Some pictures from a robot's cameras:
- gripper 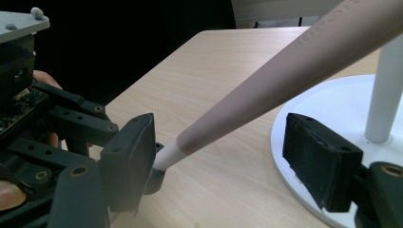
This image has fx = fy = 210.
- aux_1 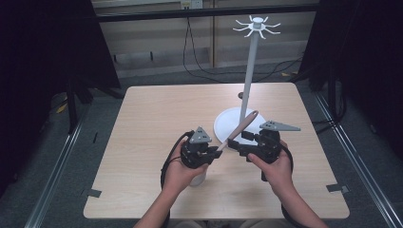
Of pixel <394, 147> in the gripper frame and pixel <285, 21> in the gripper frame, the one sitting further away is pixel <285, 21> in the gripper frame.
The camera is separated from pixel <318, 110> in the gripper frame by 259 mm.
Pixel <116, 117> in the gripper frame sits 475 mm from the camera.
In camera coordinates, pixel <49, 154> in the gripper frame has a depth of 123 mm.
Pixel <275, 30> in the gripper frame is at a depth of 497 mm.
